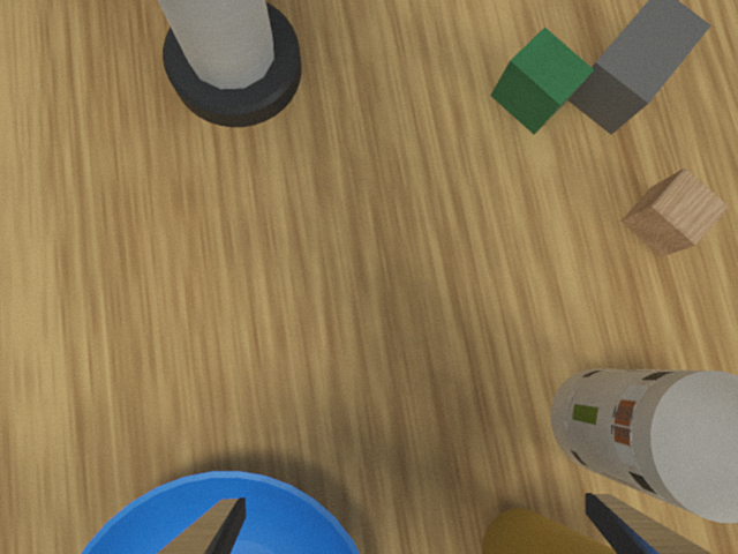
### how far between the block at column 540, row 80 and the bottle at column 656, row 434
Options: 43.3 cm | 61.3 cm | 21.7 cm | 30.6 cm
21.7 cm

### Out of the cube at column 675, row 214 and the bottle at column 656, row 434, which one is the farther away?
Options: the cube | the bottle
the cube

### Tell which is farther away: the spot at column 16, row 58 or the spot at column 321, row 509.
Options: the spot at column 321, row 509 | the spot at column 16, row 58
the spot at column 16, row 58

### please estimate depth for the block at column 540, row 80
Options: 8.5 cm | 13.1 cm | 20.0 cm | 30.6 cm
30.6 cm

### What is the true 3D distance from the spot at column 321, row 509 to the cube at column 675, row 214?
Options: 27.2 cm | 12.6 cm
27.2 cm

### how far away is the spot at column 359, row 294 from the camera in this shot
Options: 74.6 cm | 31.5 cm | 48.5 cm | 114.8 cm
31.5 cm

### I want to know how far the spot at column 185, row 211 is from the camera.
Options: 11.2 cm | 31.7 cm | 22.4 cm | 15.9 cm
31.7 cm

